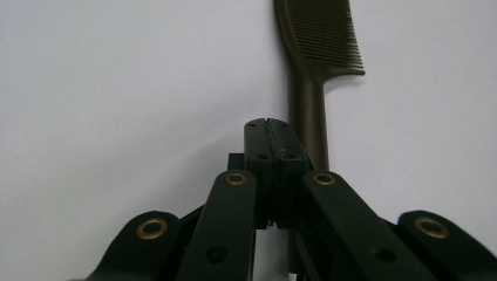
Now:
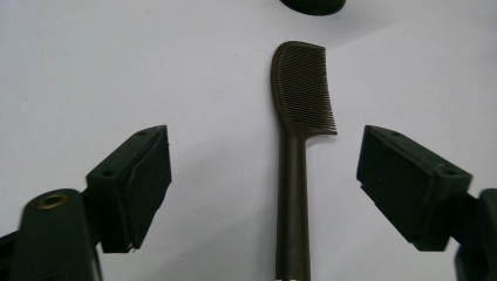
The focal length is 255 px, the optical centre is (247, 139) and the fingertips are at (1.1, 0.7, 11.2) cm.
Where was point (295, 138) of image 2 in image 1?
[310, 81]
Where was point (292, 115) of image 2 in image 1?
[304, 50]
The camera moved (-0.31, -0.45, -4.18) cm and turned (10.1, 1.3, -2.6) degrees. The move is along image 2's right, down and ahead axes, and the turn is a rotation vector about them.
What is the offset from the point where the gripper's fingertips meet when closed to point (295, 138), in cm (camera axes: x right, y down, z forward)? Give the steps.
Same point in image 1: (310, 81)
Lens distortion: small
With the camera's turn undone = (310, 81) rotated by (-10.1, -1.3, 2.6) degrees = (304, 130)
Parallax in x = 304 - 295 = 9 px, too small to triangulate
Estimated depth ~ 18.0 cm
Right of the camera = (x - centre x) * depth / focal length = (295 - 247) * 18.0 / 255 = 3.4 cm
Down from the camera = (y - centre y) * depth / focal length = (138 - 139) * 18.0 / 255 = -0.1 cm
Offset = (right, down, depth) - fingertips = (3.4, -0.1, 18.0) - (1.1, 0.7, 11.2) = (2.3, -0.8, 6.8) cm
Between the fingers? no
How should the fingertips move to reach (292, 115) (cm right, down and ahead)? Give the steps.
Same point in image 1: (304, 50)
Lens distortion: small
With the camera's turn undone = (304, 50) rotated by (-10.1, -1.3, 2.6) degrees = (298, 101)
Parallax in y = 101 - 115 = -14 px
Pixels from centre = 101 - 139 = -38 px
Depth = (focal length * move down - pixels from centre * move ahead) / parallax = (255 * (-0.45) - (-38) * (-4.18)) / (-14) = (-114.75 - 158.84) / (-14) = -273.59 / (-14) = 19.5 cm
Right of the camera = (x - centre x) * depth / focal length = (292 - 247) * 19.5 / 255 = 3.4 cm
Down from the camera = (y - centre y) * depth / focal length = (115 - 139) * 19.5 / 255 = -1.8 cm
Offset = (right, down, depth) - fingertips = (3.4, -1.8, 19.5) - (1.1, 0.7, 11.2) = (2.3, -2.5, 8.3) cm
Between the fingers? no
